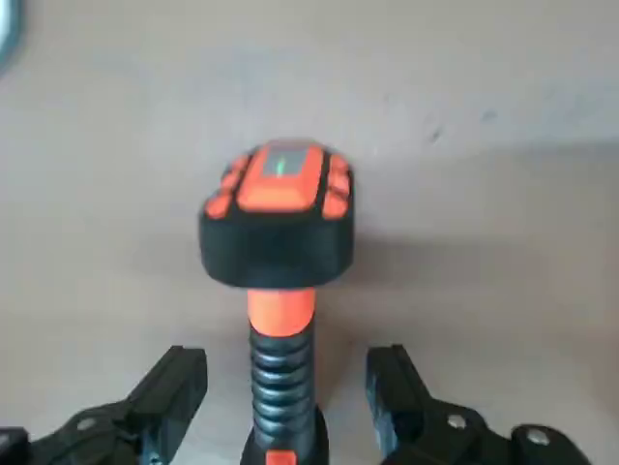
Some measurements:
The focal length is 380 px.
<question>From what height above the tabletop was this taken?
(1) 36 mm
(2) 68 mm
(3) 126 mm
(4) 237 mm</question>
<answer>4</answer>
